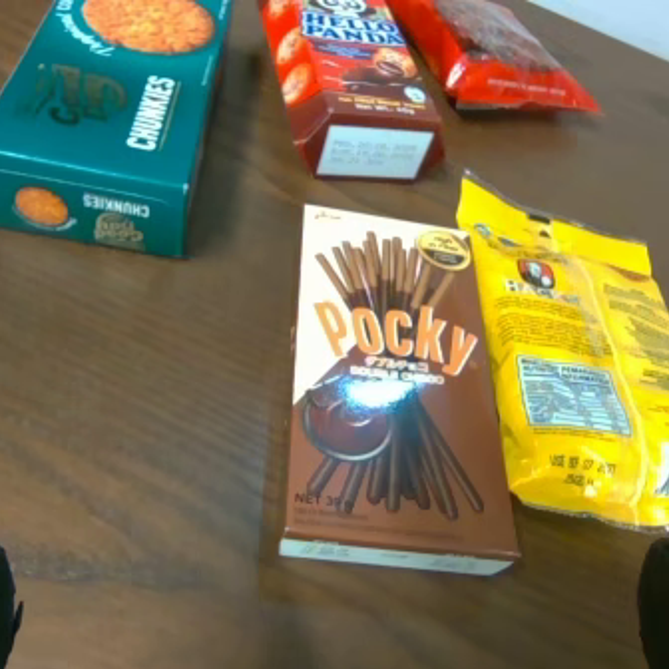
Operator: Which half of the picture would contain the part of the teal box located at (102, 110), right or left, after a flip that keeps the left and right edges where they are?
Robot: left
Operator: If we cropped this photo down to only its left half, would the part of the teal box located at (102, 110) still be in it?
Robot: yes
